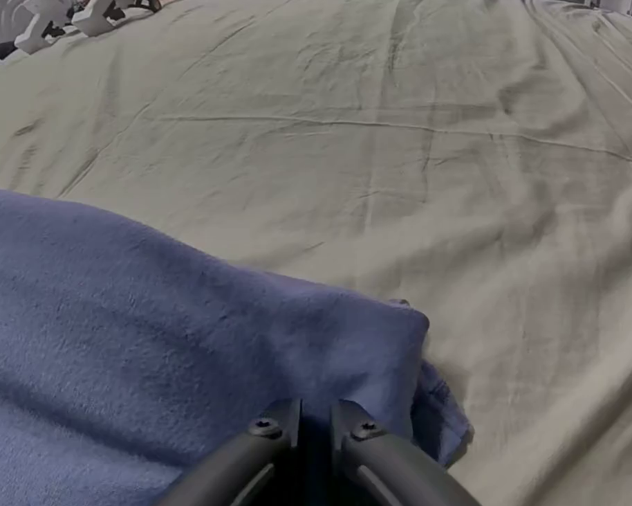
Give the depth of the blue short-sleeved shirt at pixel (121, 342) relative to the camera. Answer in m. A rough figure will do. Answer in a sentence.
The blue short-sleeved shirt at pixel (121, 342) sits 0.12 m from the camera.

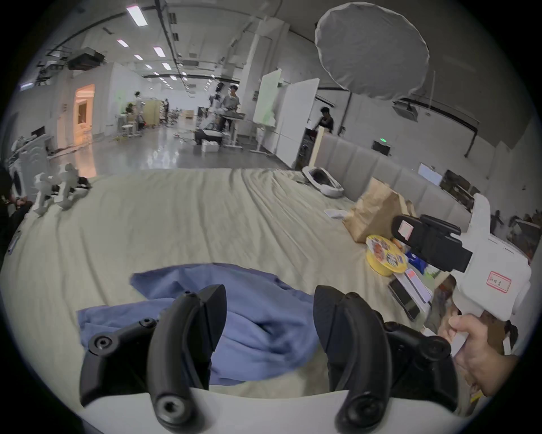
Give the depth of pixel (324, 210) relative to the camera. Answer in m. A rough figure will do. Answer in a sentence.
Pixel (324, 210) sits 0.73 m from the camera.

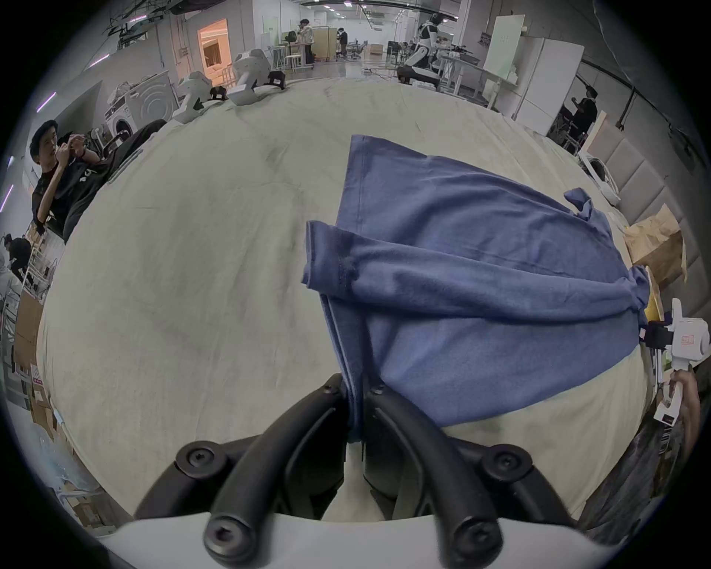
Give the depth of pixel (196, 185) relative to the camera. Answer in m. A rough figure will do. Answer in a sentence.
Pixel (196, 185) sits 0.20 m from the camera.

